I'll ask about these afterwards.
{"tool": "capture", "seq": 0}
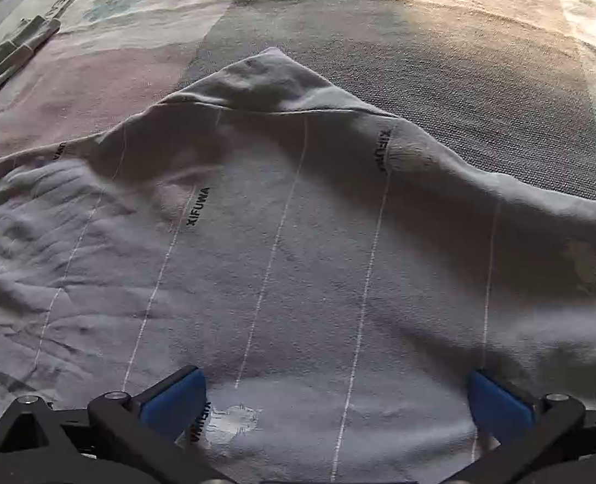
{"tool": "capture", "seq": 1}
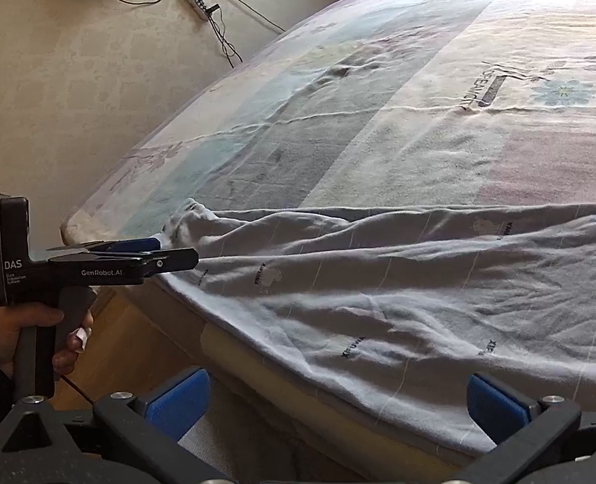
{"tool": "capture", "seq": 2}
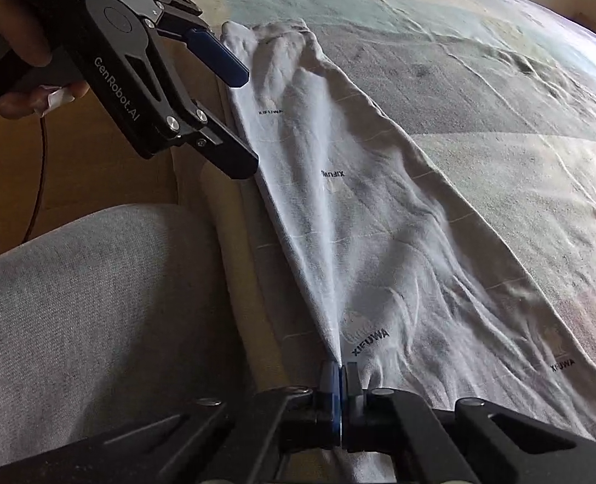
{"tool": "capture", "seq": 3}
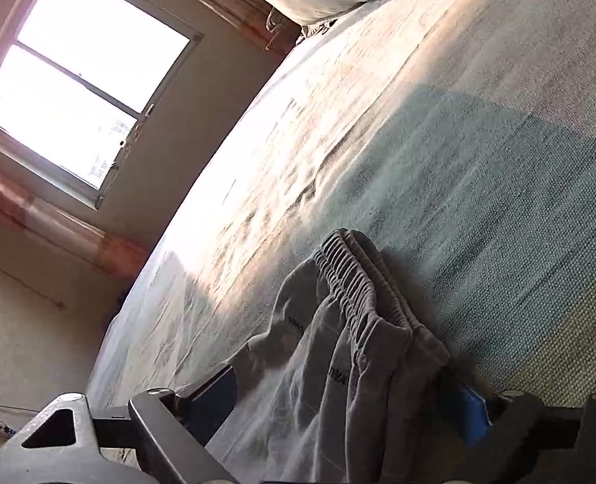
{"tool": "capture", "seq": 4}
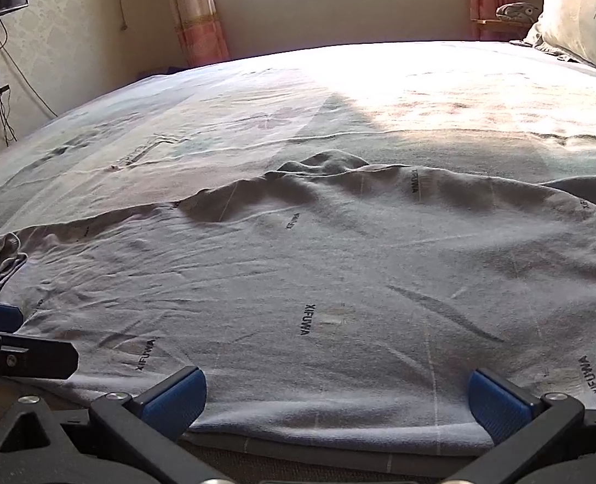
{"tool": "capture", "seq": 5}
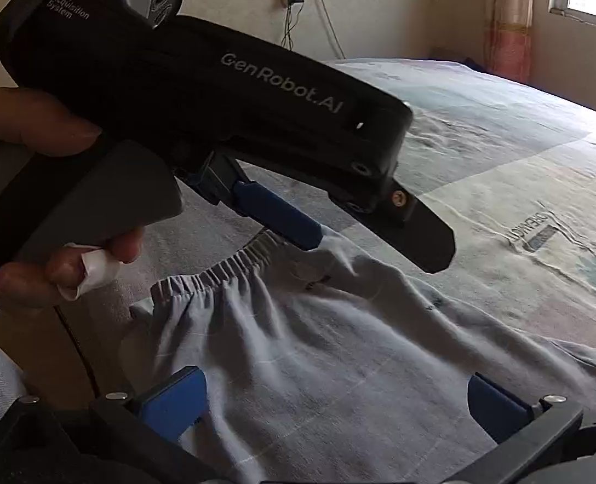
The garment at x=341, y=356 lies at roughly 216 millimetres from the camera.
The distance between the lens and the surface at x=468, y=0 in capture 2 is 743 millimetres.
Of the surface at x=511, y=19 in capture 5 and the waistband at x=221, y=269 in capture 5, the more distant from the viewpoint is the surface at x=511, y=19 in capture 5.
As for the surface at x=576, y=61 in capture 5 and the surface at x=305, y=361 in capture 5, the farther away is the surface at x=576, y=61 in capture 5.
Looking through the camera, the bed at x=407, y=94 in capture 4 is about 531 millimetres away.
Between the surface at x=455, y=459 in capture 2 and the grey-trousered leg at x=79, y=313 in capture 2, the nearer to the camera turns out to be the surface at x=455, y=459 in capture 2.
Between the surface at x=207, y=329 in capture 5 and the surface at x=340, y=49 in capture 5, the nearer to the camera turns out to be the surface at x=207, y=329 in capture 5.
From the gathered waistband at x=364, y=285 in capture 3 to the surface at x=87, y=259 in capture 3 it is 2963 millimetres.
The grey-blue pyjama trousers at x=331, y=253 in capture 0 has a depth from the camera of 162 millimetres.
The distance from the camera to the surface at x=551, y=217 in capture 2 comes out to 282 millimetres.
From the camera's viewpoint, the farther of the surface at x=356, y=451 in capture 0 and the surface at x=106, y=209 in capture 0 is the surface at x=106, y=209 in capture 0.
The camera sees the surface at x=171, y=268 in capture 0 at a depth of 170 millimetres.
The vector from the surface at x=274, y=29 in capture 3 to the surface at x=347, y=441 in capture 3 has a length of 1935 millimetres.
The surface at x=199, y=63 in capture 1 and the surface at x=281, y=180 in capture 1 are 1625 millimetres apart.
